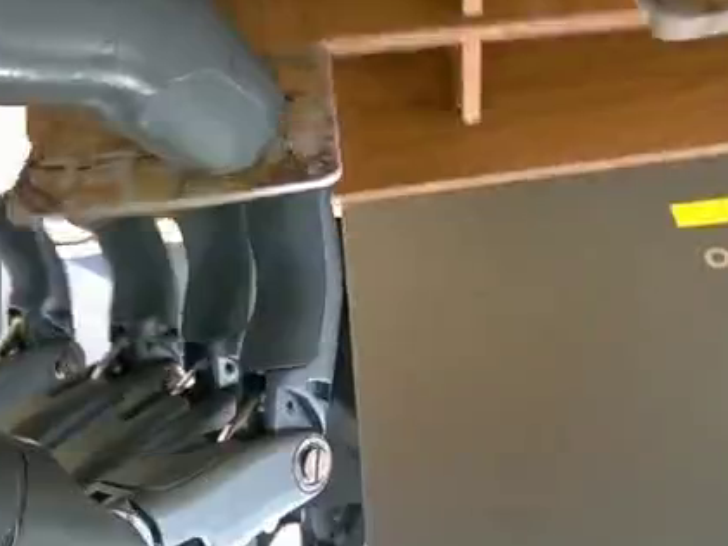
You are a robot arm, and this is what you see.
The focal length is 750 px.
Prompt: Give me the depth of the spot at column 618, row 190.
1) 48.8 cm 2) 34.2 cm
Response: 2

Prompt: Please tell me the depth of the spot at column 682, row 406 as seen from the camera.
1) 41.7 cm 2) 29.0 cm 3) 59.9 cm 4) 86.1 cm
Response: 2

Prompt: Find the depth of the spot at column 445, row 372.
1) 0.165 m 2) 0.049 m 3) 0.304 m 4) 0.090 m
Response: 3

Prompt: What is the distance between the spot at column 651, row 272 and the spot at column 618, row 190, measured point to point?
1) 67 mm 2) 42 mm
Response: 2

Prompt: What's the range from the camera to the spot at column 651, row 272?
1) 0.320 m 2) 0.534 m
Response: 1

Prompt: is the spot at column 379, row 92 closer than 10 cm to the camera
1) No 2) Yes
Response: 1

